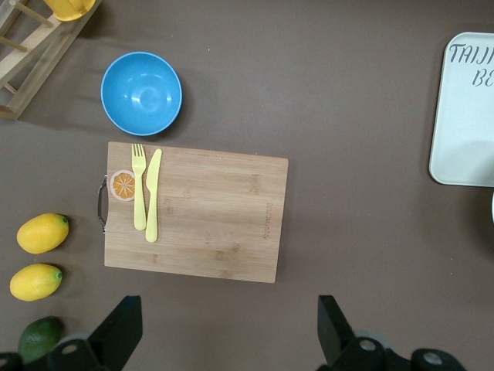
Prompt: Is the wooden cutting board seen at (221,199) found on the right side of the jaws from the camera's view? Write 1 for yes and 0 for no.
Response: 0

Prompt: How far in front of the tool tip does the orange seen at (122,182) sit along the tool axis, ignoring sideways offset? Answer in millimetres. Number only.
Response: 387

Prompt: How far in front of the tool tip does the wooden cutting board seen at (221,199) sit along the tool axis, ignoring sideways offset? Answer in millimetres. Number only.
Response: 389

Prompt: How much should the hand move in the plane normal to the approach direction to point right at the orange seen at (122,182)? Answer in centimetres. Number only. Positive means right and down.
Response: [-22.3, -4.0]

